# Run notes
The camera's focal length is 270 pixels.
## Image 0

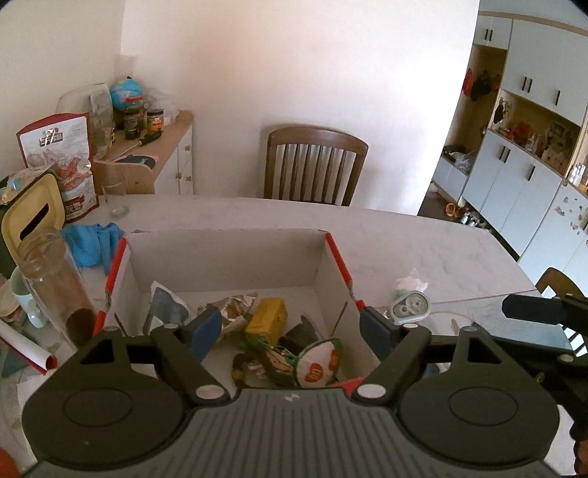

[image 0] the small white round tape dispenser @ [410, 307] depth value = 38.7 centimeters
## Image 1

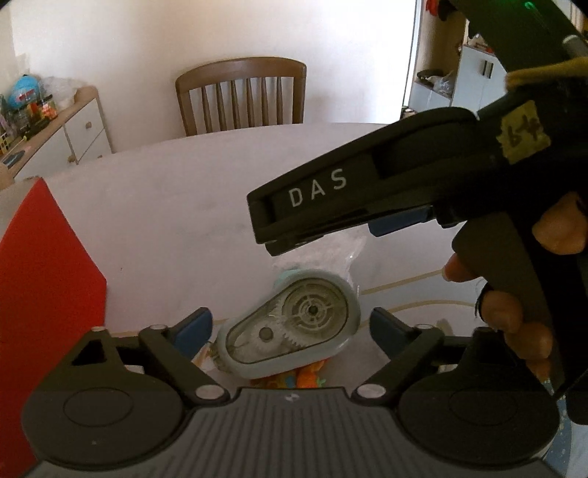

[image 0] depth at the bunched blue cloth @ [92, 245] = 37.2 centimeters
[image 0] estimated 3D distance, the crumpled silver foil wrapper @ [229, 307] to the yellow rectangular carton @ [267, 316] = 4.8 centimeters
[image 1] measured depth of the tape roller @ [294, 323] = 13.8 centimeters
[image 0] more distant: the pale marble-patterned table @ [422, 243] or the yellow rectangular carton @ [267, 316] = The pale marble-patterned table
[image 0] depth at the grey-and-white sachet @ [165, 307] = 30.5 centimeters
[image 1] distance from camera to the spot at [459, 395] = 5.1 centimeters
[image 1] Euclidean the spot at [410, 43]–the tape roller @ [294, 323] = 127.1 centimeters
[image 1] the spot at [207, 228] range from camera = 23.3 centimeters
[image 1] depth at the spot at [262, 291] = 19.0 centimeters
